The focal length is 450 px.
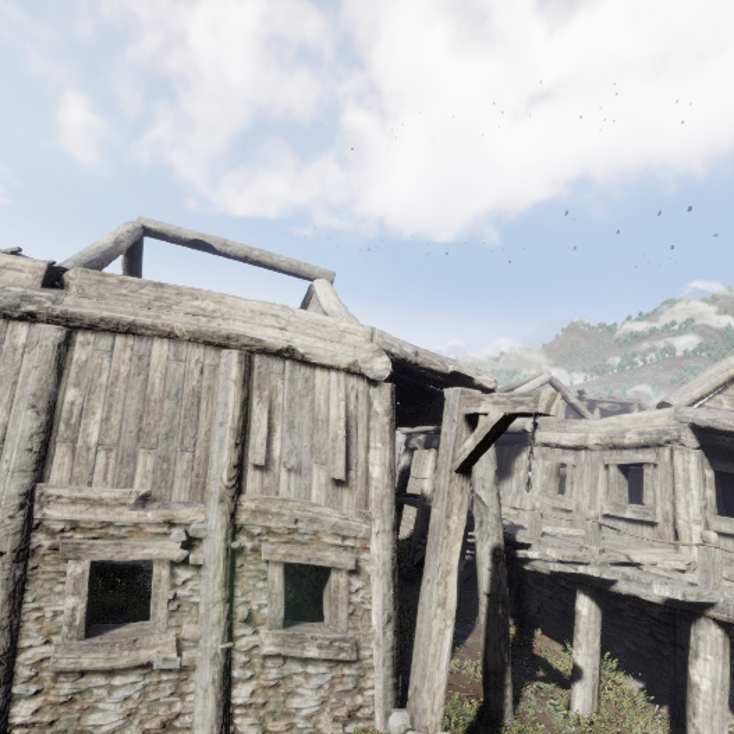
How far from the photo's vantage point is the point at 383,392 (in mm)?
7108

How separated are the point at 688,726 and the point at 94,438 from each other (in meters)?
8.71

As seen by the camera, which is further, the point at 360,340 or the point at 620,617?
the point at 620,617

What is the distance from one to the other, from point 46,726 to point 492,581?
6294mm

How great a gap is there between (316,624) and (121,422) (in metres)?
4.06

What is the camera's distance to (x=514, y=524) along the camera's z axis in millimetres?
11379

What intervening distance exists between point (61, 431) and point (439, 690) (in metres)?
5.35

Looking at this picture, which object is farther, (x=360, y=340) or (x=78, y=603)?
(x=360, y=340)

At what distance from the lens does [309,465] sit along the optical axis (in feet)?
21.4

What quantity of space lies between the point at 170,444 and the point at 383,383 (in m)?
3.30

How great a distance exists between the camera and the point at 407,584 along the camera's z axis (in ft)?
46.0

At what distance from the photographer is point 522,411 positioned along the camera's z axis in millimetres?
3961

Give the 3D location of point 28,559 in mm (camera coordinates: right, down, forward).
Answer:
(-4048, 2308, 4924)

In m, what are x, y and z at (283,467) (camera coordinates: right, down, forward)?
(-1.23, 1.48, 6.34)

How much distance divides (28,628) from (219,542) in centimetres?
230

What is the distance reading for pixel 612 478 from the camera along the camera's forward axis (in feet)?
36.0

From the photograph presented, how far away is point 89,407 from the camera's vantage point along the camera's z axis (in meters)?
5.54

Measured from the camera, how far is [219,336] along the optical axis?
6.34m

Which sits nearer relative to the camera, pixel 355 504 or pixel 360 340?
pixel 355 504

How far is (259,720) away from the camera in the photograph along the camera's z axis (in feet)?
18.0

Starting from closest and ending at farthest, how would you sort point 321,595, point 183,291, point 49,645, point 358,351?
point 49,645 → point 183,291 → point 358,351 → point 321,595

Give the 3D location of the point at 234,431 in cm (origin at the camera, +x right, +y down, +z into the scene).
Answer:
(-187, 92, 610)

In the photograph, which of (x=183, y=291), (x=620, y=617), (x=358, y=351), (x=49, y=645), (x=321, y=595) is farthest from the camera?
(x=620, y=617)
